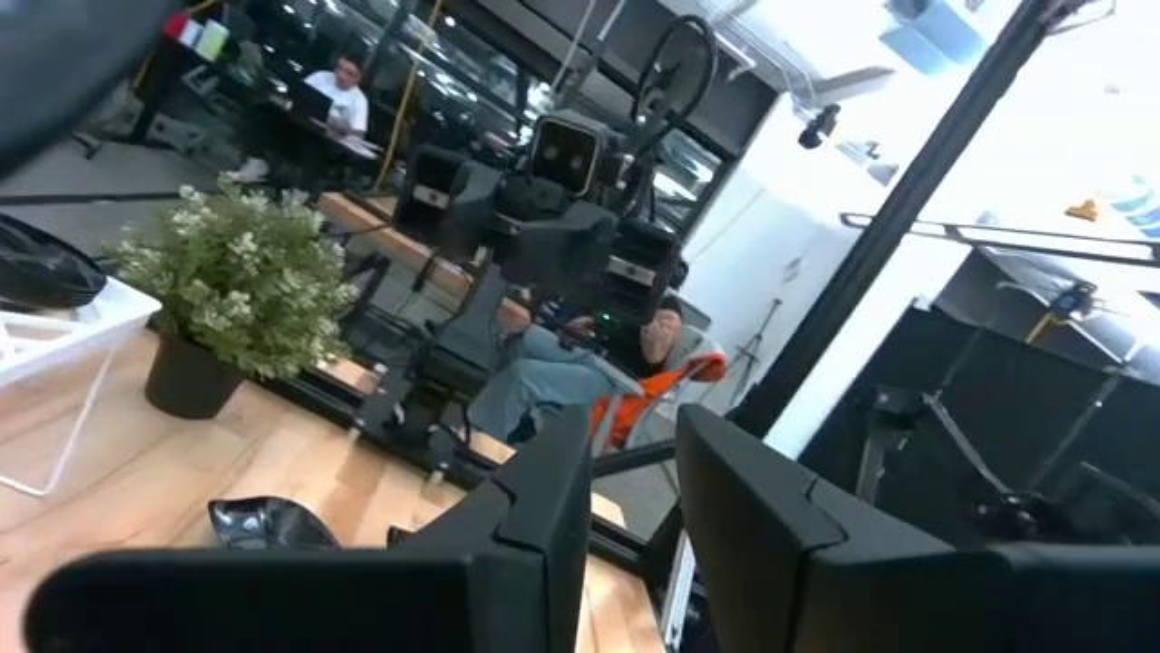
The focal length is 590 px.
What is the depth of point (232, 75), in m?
3.889
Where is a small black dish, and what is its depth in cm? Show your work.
Position in the image: (272, 526)
Edge pixels: (211, 522), (321, 522)
Apparent size = 321 - 211 = 110 px
Physical size ≈ 8.0 cm
Distance from the camera = focal length · physical size / apparent size = 590 · 8.0 / 110 = 42.9 cm
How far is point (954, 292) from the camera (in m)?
4.023
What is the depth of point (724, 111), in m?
4.638
